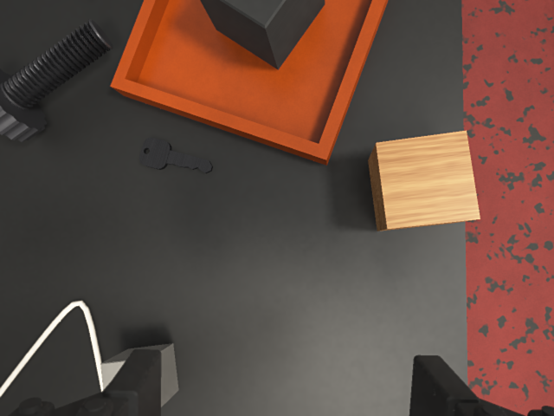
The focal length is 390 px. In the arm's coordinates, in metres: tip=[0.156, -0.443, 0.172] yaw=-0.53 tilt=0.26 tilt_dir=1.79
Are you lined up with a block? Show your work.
Block: at (422, 181)
Spot straight below the gripper: (306, 324)
Offset right in the image ≈ 0.056 m
Offset up in the image ≈ 0.078 m
Image right, in the arm's axes = (cos(yaw), sin(yaw)) = (cos(-0.53), sin(-0.53)) = (0.863, -0.506)
Image up, in the arm's axes = (-sin(yaw), cos(yaw)) = (0.506, 0.863)
Move = offset right · image right + offset up · image up = 0.056 · (0.863, -0.506) + 0.078 · (0.506, 0.863) = (0.088, 0.039) m
New position = tip + move = (0.156, -0.443) + (0.088, 0.039) = (0.244, -0.404) m
Distance to move = √(0.088² + 0.039²) = 0.096 m
Lined up (within 0.02 m)? 0.096 ≥ 0.02, so no
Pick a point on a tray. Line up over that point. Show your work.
Tray: at (247, 81)
Spot straight below the gripper: (306, 324)
Offset right in the image ≈ -0.040 m
Offset up in the image ≈ 0.147 m
Image right, in the arm's axes = (cos(yaw), sin(yaw)) = (cos(-0.53), sin(-0.53)) = (0.863, -0.506)
Image up, in the arm's axes = (-sin(yaw), cos(yaw)) = (0.506, 0.863)
Move = offset right · image right + offset up · image up = -0.040 · (0.863, -0.506) + 0.147 · (0.506, 0.863) = (0.040, 0.147) m
New position = tip + move = (0.156, -0.443) + (0.040, 0.147) = (0.196, -0.296) m
Distance to move = √(0.040² + 0.147²) = 0.152 m
Lined up before the move (within 0.02 m)? 0.152 ≥ 0.02, so no
